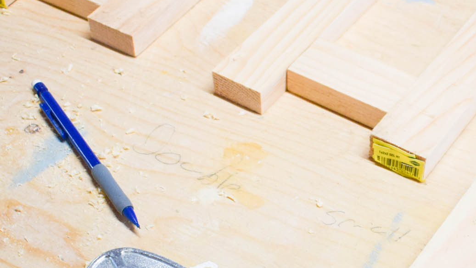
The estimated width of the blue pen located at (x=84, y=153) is 1 cm.
